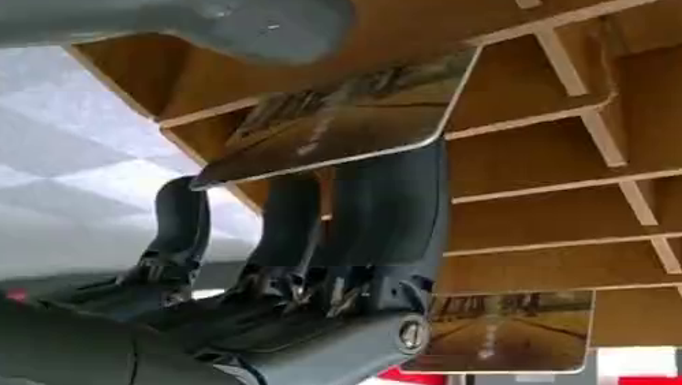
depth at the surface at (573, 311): 20.2 cm
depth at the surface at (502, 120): 15.4 cm
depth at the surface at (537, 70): 15.7 cm
